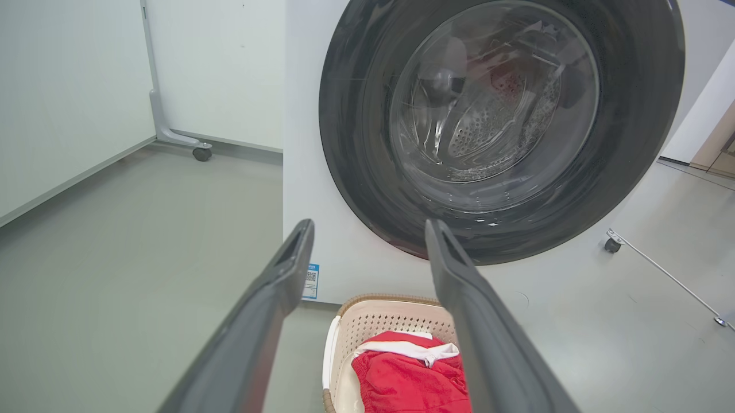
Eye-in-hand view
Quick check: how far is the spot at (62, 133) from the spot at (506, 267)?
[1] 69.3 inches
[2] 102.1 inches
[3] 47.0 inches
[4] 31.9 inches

[3]

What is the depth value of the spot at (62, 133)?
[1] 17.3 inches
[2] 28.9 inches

[2]

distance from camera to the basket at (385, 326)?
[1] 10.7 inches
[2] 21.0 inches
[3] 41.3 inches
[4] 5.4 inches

[2]

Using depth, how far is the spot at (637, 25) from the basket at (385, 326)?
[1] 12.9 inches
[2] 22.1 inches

[2]

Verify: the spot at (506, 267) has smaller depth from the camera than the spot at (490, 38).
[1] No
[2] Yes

[1]

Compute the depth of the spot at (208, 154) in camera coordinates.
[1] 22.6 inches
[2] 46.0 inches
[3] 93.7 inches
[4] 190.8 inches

[2]

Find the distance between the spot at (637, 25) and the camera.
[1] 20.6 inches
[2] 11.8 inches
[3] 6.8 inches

[2]

